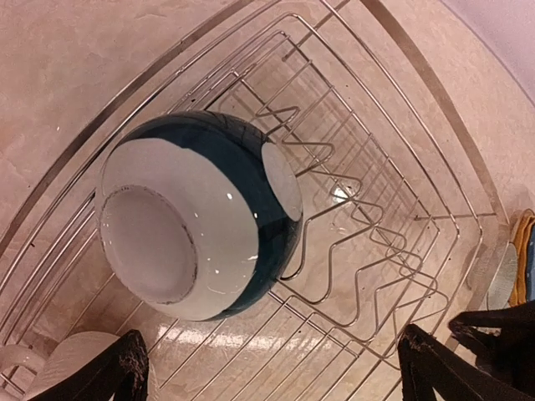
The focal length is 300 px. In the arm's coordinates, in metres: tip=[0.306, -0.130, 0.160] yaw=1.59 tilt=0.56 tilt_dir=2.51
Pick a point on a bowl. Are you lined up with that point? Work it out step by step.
Bowl: at (199, 205)
Going straight down, the gripper lands at: (244, 313)
Gap right in the image ≈ -0.019 m
Gap up in the image ≈ 0.049 m
Image right, in the arm's axes = (cos(yaw), sin(yaw)) = (cos(1.59), sin(1.59)) = (-0.019, 1.000)
Image up, in the arm's axes = (-sin(yaw), cos(yaw)) = (-1.000, -0.019)
Move = gap right * image right + gap up * image up = -0.019 * (-0.019, 1.000) + 0.049 * (-1.000, -0.019) = (-0.049, -0.020) m
Target = tip + move = (0.306, -0.130) + (-0.049, -0.020) = (0.257, -0.150) m
Length of the move = sqrt((-0.049)^2 + (-0.020)^2) = 0.053 m
Lined up (within 0.02 m)? 0.053 >= 0.02, so no
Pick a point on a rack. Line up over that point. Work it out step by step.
Rack: at (405, 230)
Going straight down, the gripper lands at: (244, 313)
Gap right in the image ≈ 0.227 m
Gap up in the image ≈ 0.010 m
Image right, in the arm's axes = (cos(yaw), sin(yaw)) = (cos(1.59), sin(1.59)) = (-0.019, 1.000)
Image up, in the arm's axes = (-sin(yaw), cos(yaw)) = (-1.000, -0.019)
Move = gap right * image right + gap up * image up = 0.227 * (-0.019, 1.000) + 0.010 * (-1.000, -0.019) = (-0.014, 0.227) m
Target = tip + move = (0.306, -0.130) + (-0.014, 0.227) = (0.292, 0.097) m
Length of the move = sqrt((-0.014)^2 + 0.227^2) = 0.227 m
Lined up before the move (within 0.02 m)? 0.227 >= 0.02, so no
